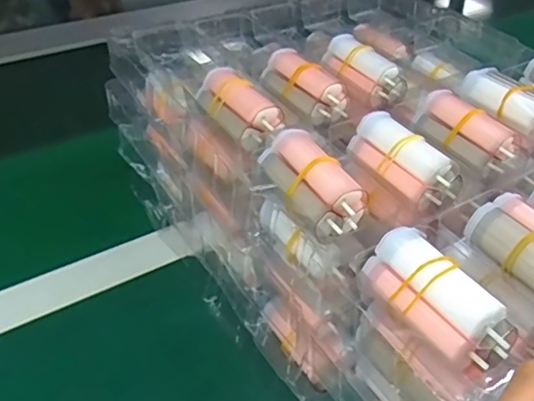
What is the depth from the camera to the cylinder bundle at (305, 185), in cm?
29.5
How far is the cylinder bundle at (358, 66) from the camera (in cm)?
40.6
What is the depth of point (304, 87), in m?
0.36
